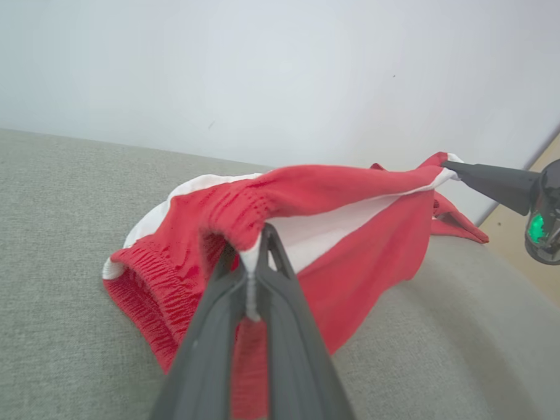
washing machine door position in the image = Not in frame.
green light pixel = (x=536, y=228)
